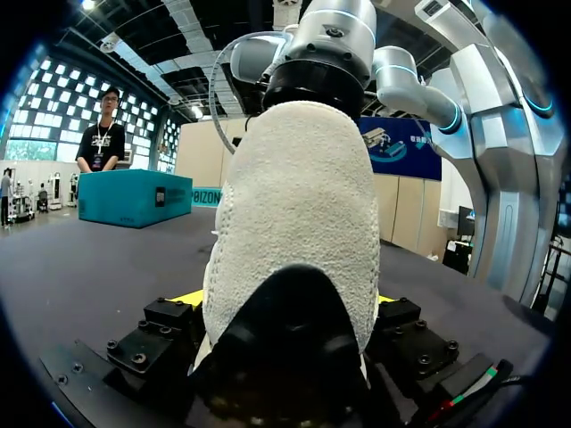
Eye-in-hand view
<question>Work out which of the surface at (310, 120) and the surface at (418, 125) is closer to the camera.</question>
<answer>surface at (310, 120)</answer>
<question>The surface at (431, 189) or the surface at (199, 252), farther from camera?</question>
<answer>surface at (431, 189)</answer>
<question>What distance separates the surface at (390, 181) from the camera? Use feet. Digits only.</question>
<answer>7.0</answer>
<question>How far away from the viewer does the surface at (404, 201) sit? Use feet. Digits only.</question>
<answer>7.0</answer>
<question>Depth estimate for the surface at (392, 149), please. Use feet. Digits only.</question>
<answer>5.3</answer>
<question>How far is the surface at (404, 201) from the surface at (418, 125)? Use feet. Digits only.</question>
<answer>3.5</answer>
